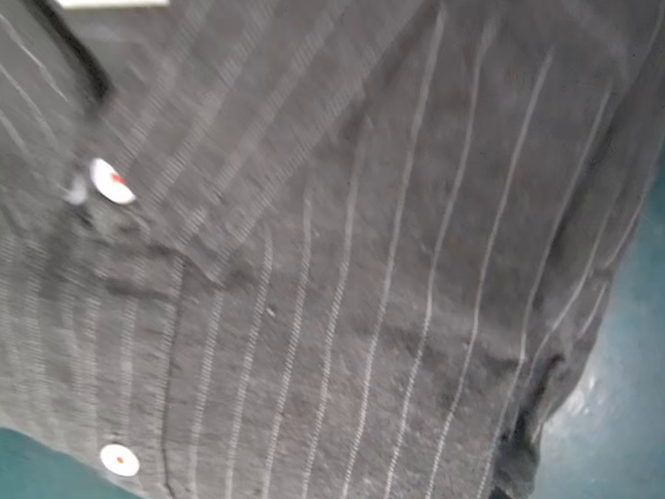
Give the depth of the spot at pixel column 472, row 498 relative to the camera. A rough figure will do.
139 millimeters.

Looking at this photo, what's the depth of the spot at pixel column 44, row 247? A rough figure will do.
145 millimeters.

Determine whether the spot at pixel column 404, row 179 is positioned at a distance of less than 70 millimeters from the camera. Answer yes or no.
No.

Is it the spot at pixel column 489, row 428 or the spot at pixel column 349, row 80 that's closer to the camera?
The spot at pixel column 349, row 80.

